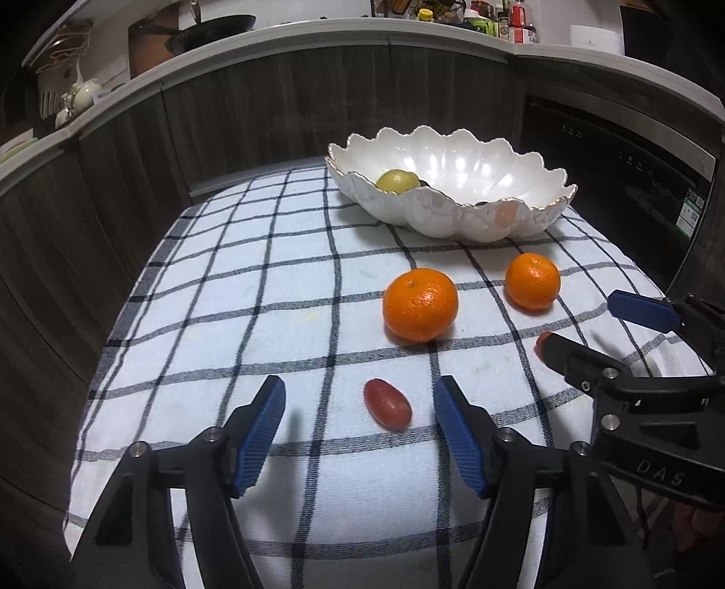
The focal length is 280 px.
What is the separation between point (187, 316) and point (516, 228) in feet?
0.92

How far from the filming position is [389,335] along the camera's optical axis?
0.17 meters

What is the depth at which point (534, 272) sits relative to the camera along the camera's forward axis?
0.541ft

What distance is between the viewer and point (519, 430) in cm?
12.0

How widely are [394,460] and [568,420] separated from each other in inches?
4.11

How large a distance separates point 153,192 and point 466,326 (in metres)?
0.87

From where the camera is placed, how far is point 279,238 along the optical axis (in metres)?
0.27

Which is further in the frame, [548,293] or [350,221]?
[350,221]

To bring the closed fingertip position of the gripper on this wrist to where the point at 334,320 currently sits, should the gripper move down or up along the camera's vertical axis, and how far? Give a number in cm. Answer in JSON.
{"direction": "up", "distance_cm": 2.7}

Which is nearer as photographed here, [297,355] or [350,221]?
[297,355]

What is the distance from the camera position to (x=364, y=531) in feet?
0.31

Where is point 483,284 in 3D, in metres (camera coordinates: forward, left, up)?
(0.205, -0.099, 0.019)

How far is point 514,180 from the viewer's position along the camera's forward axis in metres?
0.31

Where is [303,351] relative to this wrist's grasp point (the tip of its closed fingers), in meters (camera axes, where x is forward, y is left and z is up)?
(0.039, 0.034, 0.008)

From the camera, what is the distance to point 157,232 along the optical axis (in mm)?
691

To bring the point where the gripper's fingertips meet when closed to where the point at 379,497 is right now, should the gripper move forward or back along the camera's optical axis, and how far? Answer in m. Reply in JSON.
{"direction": "back", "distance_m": 0.025}

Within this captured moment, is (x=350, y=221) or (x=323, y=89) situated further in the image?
(x=323, y=89)

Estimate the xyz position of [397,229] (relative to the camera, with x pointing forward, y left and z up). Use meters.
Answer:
(0.266, -0.038, 0.078)

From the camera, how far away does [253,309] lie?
0.20 meters

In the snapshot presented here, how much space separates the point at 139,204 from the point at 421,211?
0.86m

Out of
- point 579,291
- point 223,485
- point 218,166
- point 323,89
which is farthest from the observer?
point 218,166

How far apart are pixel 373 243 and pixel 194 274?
17.4 centimetres

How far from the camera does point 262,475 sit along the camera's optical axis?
0.11m

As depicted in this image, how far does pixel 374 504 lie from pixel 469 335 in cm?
11.7

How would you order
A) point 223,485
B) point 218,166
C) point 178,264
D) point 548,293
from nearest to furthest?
point 223,485, point 548,293, point 178,264, point 218,166

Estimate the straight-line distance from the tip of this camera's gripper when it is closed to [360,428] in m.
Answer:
0.03

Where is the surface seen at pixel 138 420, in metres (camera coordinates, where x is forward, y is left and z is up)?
(0.128, 0.144, -0.073)
